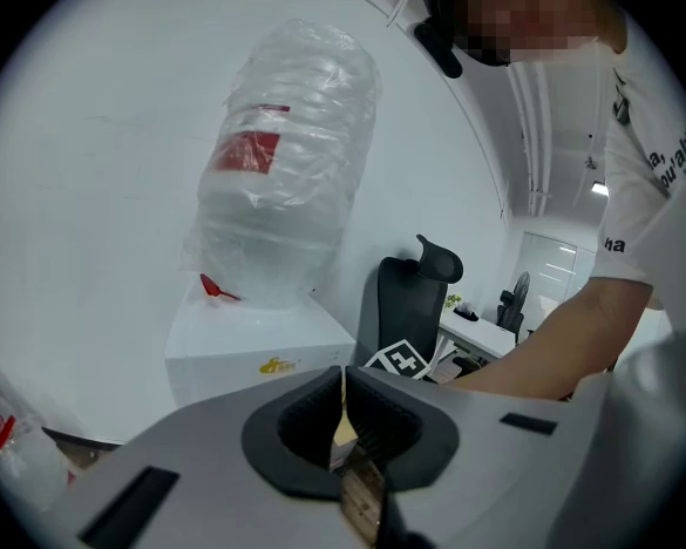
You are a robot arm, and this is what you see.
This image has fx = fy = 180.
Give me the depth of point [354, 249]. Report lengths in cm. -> ~58.7 cm
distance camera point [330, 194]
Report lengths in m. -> ~0.222 m
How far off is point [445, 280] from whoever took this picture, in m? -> ~0.709 m
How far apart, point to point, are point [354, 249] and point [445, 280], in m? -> ~0.436 m
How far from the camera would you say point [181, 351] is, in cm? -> ~14.0 cm
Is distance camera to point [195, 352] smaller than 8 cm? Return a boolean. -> false
